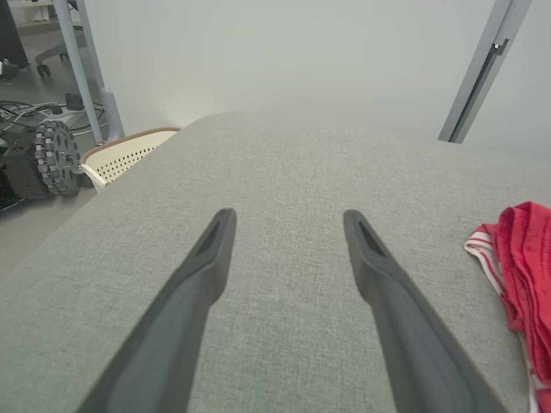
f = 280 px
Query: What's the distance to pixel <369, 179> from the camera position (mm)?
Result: 314
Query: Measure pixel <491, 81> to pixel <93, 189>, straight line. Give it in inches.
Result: 44.8
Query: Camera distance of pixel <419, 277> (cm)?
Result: 21.2
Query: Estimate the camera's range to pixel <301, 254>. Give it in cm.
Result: 22.9
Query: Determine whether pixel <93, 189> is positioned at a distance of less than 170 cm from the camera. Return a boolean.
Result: True
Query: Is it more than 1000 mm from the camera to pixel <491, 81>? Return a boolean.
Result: False
